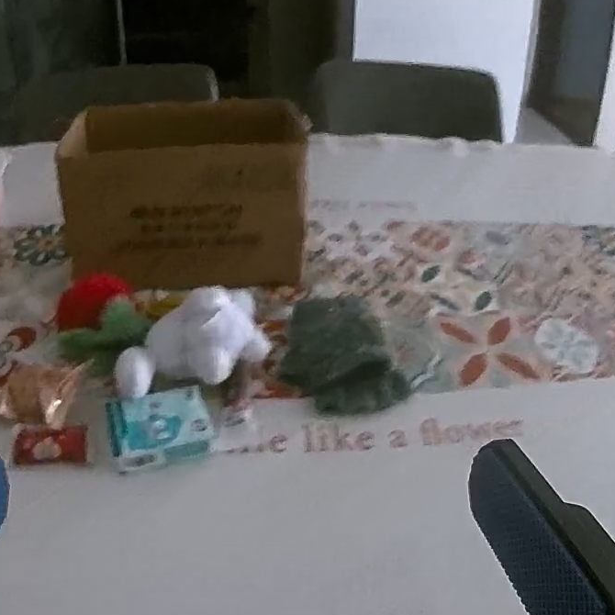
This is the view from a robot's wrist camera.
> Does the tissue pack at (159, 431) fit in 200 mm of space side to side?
yes
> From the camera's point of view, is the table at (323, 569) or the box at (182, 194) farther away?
the box
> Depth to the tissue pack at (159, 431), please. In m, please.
0.390 m
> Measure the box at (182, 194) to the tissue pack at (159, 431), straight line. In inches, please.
8.7 in
